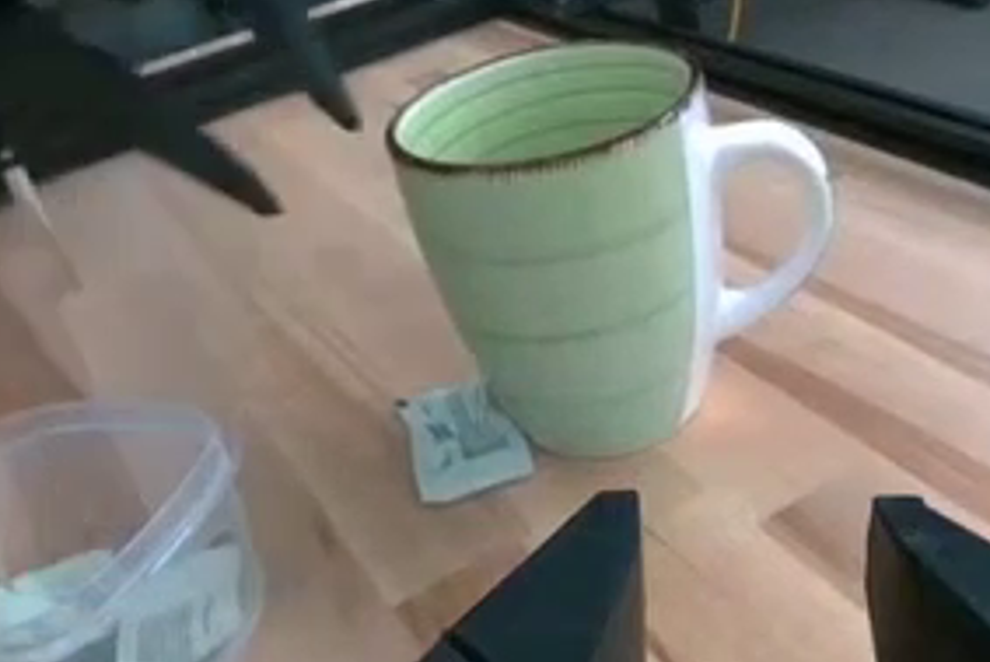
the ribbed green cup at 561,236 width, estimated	0.11 m
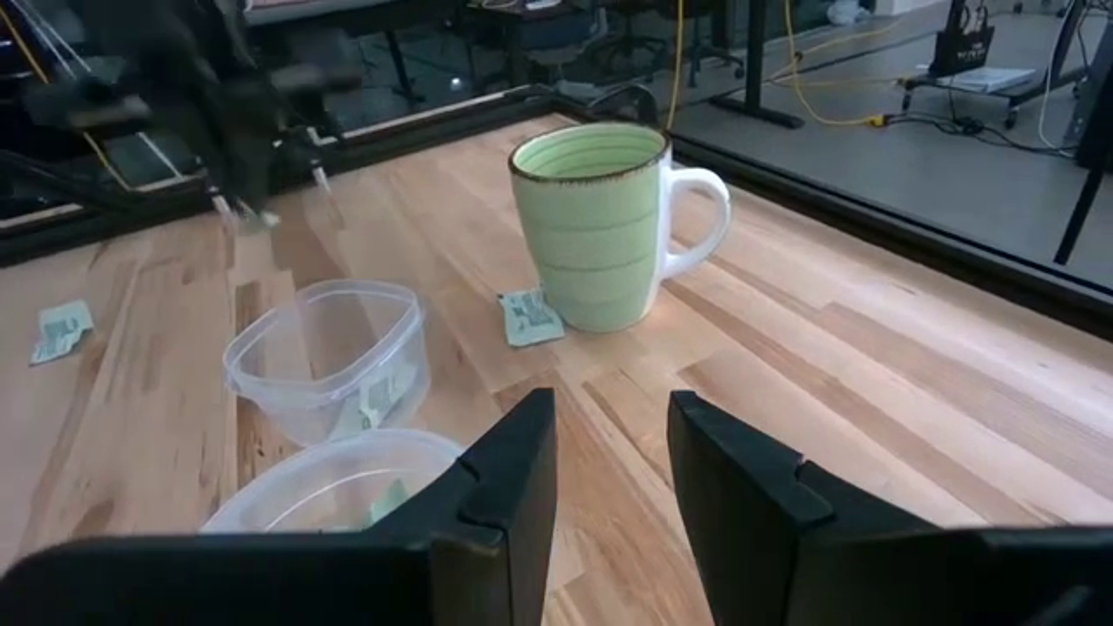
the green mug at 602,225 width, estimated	0.11 m
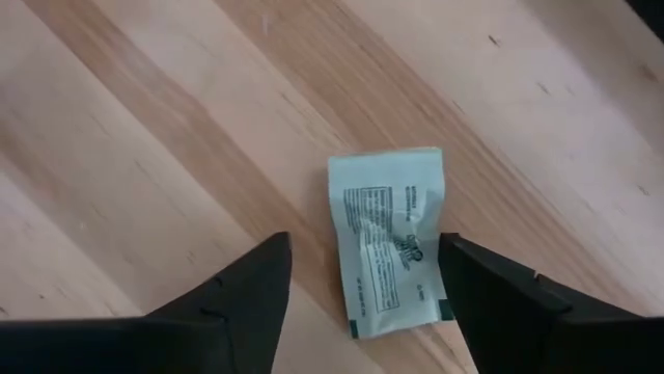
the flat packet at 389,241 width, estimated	0.03 m
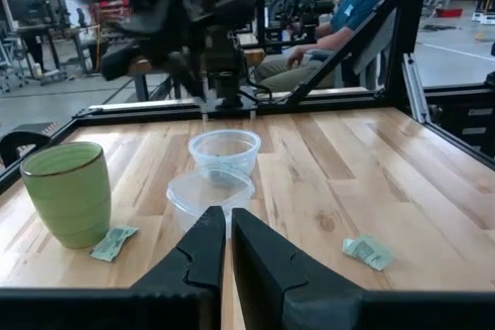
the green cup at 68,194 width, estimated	0.08 m
